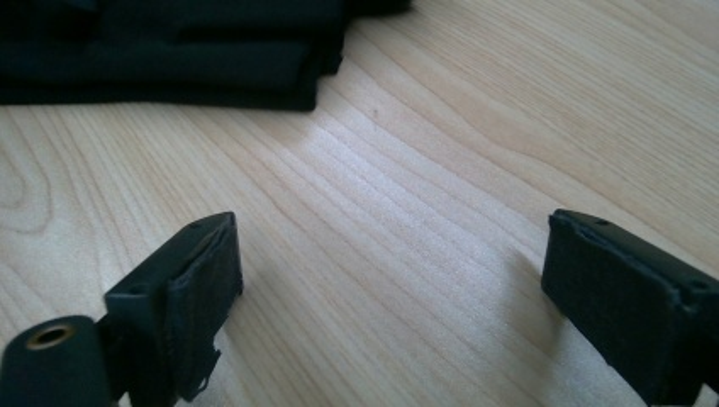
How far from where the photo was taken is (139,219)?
0.11 m

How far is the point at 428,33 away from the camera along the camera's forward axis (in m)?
0.15

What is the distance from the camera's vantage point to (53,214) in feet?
0.36

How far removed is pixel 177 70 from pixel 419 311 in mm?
112

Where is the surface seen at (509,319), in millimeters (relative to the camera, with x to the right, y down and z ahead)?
(40, 31, 97)

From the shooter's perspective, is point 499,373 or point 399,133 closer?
point 499,373

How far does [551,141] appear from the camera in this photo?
0.12m

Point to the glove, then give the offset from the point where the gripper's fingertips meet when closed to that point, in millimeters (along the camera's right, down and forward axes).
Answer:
[172, 51], offset (-74, -59, 15)

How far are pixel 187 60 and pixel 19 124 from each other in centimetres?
6.2

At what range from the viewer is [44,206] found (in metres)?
0.11

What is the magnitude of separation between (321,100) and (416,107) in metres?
0.03

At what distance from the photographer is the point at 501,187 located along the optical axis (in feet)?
0.38

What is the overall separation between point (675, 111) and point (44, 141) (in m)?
0.22

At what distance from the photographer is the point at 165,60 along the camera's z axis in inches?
4.98

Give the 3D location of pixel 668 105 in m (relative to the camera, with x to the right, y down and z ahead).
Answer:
(0.114, -0.036, 0.134)

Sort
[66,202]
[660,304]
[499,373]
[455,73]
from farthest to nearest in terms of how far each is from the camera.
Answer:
[455,73] > [66,202] > [499,373] > [660,304]

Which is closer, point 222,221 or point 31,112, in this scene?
point 222,221

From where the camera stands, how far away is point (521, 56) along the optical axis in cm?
14.6
